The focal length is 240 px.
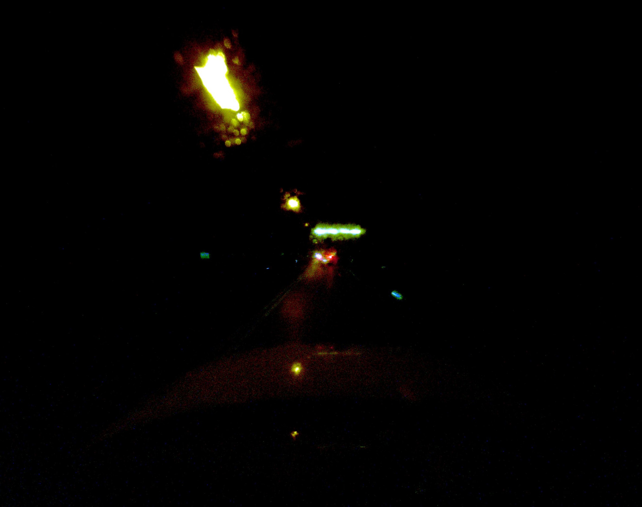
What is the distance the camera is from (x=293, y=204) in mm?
16458

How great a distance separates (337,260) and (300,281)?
25.1 meters

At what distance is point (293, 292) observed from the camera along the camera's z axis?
9.77 m

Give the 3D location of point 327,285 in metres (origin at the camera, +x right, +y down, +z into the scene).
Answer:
(0.33, 5.19, 37.86)

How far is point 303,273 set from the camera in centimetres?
1852

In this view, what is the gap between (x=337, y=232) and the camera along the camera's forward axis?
125 feet

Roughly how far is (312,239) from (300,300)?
30258 mm

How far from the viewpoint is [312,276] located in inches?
1498

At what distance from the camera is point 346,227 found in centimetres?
3804

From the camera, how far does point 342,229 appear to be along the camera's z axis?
38096 millimetres

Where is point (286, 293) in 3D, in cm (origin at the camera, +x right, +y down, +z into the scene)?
(-152, 158, 936)

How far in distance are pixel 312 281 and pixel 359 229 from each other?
10.9 m

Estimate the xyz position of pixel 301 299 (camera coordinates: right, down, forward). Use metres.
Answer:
(-0.81, 1.58, 8.02)

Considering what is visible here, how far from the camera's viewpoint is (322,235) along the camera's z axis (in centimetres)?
3814

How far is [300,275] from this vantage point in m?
16.8
